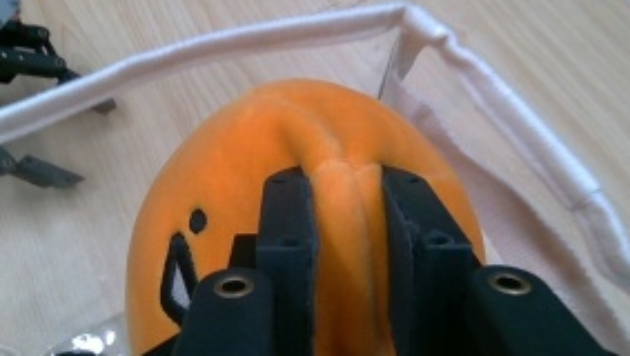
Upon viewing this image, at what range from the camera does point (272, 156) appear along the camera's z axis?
11.4 cm

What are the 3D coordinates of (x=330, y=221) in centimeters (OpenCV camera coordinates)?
(0.3, 0.8, 8.9)

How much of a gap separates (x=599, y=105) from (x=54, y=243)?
429 millimetres

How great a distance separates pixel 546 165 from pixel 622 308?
0.260m

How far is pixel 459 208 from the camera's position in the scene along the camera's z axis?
124 mm

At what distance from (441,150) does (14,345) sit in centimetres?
28.1

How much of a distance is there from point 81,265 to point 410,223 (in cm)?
29.5

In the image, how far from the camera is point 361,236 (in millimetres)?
88

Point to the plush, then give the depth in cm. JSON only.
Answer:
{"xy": [346, 228], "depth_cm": 8.8}

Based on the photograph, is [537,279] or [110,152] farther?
[110,152]

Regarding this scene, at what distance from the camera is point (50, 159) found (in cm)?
34.6

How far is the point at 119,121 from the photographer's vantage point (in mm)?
364

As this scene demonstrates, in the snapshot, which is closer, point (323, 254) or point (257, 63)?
point (323, 254)

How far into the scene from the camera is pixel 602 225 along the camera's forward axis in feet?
0.417

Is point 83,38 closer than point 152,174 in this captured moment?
No

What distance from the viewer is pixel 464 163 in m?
0.179

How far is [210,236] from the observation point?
129 millimetres

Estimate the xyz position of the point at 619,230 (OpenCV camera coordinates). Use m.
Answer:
(0.077, 0.013, 0.125)
